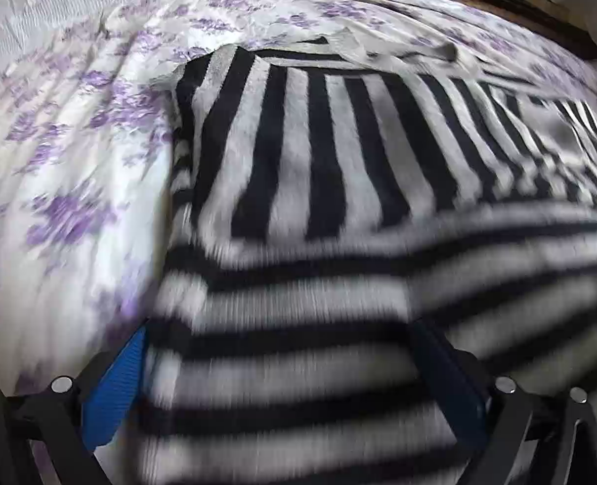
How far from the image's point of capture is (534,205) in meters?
0.13

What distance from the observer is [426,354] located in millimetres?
93

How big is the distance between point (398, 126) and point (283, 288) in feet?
0.36

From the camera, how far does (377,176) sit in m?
0.13

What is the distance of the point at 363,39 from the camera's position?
0.25 m

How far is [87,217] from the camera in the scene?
12.0 cm

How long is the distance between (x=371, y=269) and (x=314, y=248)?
0.99 inches

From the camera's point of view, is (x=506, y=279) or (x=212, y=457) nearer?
(x=212, y=457)

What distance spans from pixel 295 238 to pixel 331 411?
0.217 ft

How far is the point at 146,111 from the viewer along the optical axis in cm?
16.5

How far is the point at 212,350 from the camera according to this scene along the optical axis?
0.10 meters

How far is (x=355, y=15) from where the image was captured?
296 millimetres

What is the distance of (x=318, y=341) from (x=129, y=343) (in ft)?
0.21

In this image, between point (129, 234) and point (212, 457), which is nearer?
point (212, 457)

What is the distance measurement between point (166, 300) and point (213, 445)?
54mm

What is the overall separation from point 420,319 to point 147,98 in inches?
8.27

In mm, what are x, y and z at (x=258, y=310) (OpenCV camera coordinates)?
(-15, 26, 111)

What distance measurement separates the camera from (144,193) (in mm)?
131

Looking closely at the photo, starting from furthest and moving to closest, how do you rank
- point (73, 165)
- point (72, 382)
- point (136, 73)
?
point (136, 73), point (73, 165), point (72, 382)

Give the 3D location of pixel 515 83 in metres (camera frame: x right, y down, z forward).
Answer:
(0.231, -0.164, 0.226)

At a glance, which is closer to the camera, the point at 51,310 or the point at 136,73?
the point at 51,310

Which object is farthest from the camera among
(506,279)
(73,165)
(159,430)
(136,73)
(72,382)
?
(136,73)

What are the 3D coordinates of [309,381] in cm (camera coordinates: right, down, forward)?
(0.4, 4.8, 9.8)
